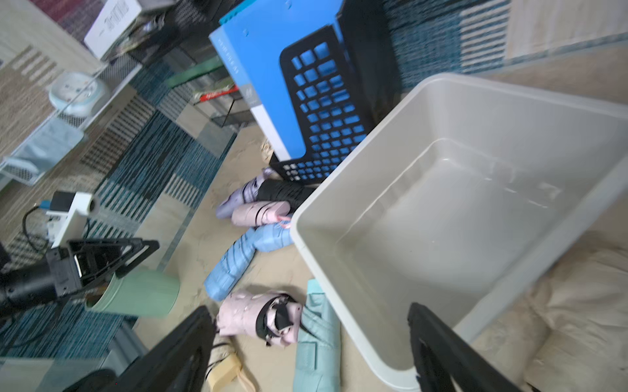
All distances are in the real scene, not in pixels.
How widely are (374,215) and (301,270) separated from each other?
0.18 m

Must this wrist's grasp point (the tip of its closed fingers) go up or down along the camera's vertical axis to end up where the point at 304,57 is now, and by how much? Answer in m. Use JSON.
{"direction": "up", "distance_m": 0.211}

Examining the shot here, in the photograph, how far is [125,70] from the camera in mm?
586

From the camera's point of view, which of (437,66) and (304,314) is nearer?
(304,314)

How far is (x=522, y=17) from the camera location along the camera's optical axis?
380mm

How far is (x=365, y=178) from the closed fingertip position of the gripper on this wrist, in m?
0.27

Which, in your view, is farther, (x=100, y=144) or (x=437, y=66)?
(x=100, y=144)

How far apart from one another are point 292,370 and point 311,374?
69mm

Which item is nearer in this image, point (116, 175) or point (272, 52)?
point (272, 52)

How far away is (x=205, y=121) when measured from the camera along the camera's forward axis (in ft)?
2.77

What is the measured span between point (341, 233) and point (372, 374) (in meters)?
0.18

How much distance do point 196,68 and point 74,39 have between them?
348 millimetres

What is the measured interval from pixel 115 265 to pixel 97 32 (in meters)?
0.46

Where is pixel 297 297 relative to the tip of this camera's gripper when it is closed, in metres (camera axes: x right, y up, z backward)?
(-0.026, -0.131, -0.321)

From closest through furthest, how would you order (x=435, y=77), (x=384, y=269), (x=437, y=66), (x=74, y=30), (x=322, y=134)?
(x=435, y=77), (x=384, y=269), (x=322, y=134), (x=437, y=66), (x=74, y=30)

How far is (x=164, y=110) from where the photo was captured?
735 mm

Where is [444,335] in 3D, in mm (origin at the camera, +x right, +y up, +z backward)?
(45, -44, -74)

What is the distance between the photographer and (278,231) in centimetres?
46.7

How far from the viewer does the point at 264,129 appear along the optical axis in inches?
18.57

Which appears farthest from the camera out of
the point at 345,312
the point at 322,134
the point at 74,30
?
the point at 74,30

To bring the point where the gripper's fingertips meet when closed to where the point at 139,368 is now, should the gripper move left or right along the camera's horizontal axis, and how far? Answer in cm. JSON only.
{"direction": "left", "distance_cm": 5.0}

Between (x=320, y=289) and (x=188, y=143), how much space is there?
2.321ft

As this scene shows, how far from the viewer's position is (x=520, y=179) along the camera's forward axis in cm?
30.1

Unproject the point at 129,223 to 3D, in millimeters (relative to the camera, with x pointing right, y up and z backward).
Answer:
(-554, -83, -673)

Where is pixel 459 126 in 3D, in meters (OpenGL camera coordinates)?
(0.220, 0.093, -0.325)

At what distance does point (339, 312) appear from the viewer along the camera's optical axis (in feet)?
0.72

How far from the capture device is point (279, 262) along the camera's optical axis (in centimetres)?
47.6
